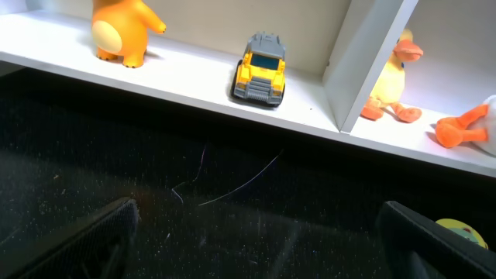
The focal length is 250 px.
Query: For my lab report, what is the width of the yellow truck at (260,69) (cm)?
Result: 5.8 centimetres
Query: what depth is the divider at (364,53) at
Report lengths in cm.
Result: 28.5 centimetres
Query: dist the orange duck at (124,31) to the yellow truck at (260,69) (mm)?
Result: 170 millimetres
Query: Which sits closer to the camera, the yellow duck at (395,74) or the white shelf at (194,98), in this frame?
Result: the white shelf
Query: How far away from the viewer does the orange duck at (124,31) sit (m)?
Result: 0.299 metres
